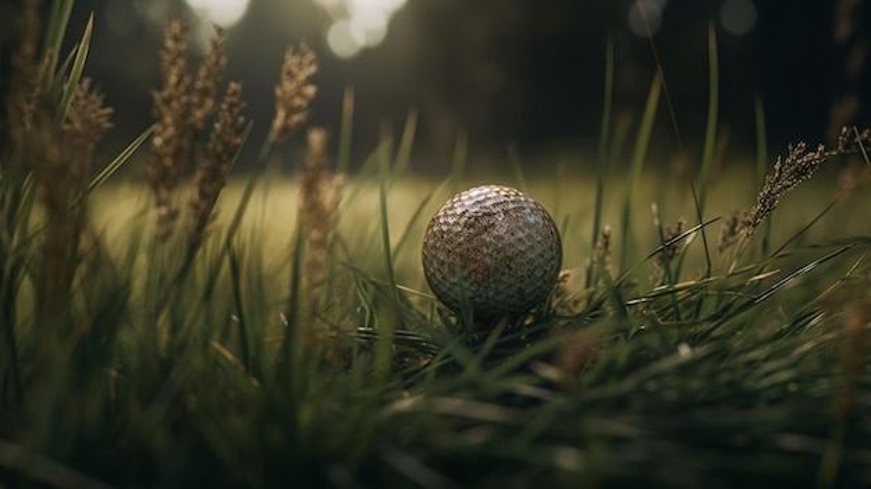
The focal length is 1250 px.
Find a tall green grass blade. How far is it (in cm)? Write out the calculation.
Position in the image: (603, 155)
Edges: (589, 286), (611, 35)
Size in pixels = √((611 − 589)² + (286 − 35)²) = 252 px
True size ≈ 8.5 cm
Distance = focal length × true size ÷ size in pixels = 1250 × 8.5 ÷ 252 = 42.2 cm
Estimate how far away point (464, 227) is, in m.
0.396
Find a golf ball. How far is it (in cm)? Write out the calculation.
Position in the image: (491, 254)
Edges: (422, 257), (561, 250)
Size in pixels = √((561 − 422)² + (257 − 250)²) = 139 px
True size ≈ 4.4 cm
Distance = focal length × true size ÷ size in pixels = 1250 × 4.4 ÷ 139 = 39.6 cm
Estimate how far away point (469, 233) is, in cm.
39.4
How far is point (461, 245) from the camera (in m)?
0.395
